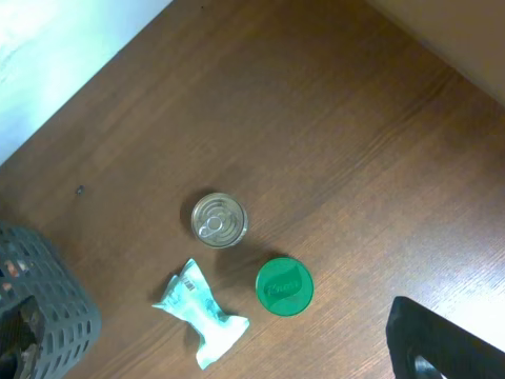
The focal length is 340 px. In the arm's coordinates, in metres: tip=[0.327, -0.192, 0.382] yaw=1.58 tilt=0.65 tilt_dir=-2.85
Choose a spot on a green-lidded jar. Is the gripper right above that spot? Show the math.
Green-lidded jar: at (284, 283)
Going straight down, the gripper lands at: (274, 269)
Offset right in the image ≈ 0.011 m
Offset up in the image ≈ -0.015 m
Image right, in the arm's axes = (cos(yaw), sin(yaw)) = (cos(1.58), sin(1.58)) = (-0.009, 1.000)
Image up, in the arm's axes = (-sin(yaw), cos(yaw)) = (-1.000, -0.009)
Move = offset right × image right + offset up × image up = 0.011 × (-0.009, 1.000) + (-0.015) × (-1.000, -0.009) = (0.015, 0.011) m
Target = tip + move = (0.327, -0.192) + (0.015, 0.011) = (0.342, -0.181) m
Length of the move = √(0.015² + 0.011²) = 0.019 m
Lined up (within 0.02 m)? 0.019 < 0.02, so yes
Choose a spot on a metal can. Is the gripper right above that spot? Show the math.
Metal can: at (218, 214)
Going straight down, the gripper lands at: (274, 269)
Offset right in the image ≈ -0.077 m
Offset up in the image ≈ 0.072 m
Image right, in the arm's axes = (cos(yaw), sin(yaw)) = (cos(1.58), sin(1.58)) = (-0.009, 1.000)
Image up, in the arm's axes = (-sin(yaw), cos(yaw)) = (-1.000, -0.009)
Move = offset right × image right + offset up × image up = -0.077 × (-0.009, 1.000) + 0.072 × (-1.000, -0.009) = (-0.071, -0.078) m
Target = tip + move = (0.327, -0.192) + (-0.071, -0.078) = (0.256, -0.270) m
Length of the move = √((-0.071)² + (-0.078)²) = 0.105 m
Lined up (within 0.02 m)? 0.105 ≥ 0.02, so no
